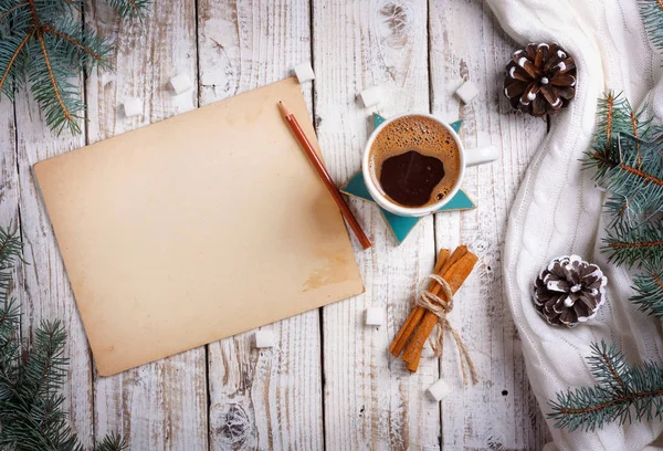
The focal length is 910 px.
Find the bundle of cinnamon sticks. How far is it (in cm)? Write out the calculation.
Position in the image: (423, 315)
Opposite edges: (402, 358), (465, 247)
Size in the image = sqrt((465 - 402)^2 + (358 - 247)^2) = 128 px
True size ≈ 10.0 cm
Distance = focal length * true size / size in the image = 910 * 10.0 / 128 = 71.1 cm
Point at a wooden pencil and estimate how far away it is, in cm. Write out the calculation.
Position in the image: (323, 174)
Opposite edges: (280, 102), (368, 247)
Size in the image = sqrt((368 - 280)^2 + (247 - 102)^2) = 170 px
True size ≈ 13.3 cm
Distance = focal length * true size / size in the image = 910 * 13.3 / 170 = 71.2 cm
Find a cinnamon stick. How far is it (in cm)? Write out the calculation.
Position in the image: (430, 317)
Opposite edges: (408, 368), (470, 252)
Size in the image = sqrt((470 - 408)^2 + (368 - 252)^2) = 132 px
True size ≈ 10.3 cm
Distance = focal length * true size / size in the image = 910 * 10.3 / 132 = 71.0 cm
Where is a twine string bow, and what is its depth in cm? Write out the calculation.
Position in the image: (444, 323)
Opposite edges: (425, 278), (473, 383)
Size in the image = sqrt((473 - 425)^2 + (383 - 278)^2) = 115 px
True size ≈ 9.0 cm
Distance = focal length * true size / size in the image = 910 * 9.0 / 115 = 71.2 cm
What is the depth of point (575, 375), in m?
0.69
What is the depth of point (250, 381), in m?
0.72
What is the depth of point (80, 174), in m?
0.72
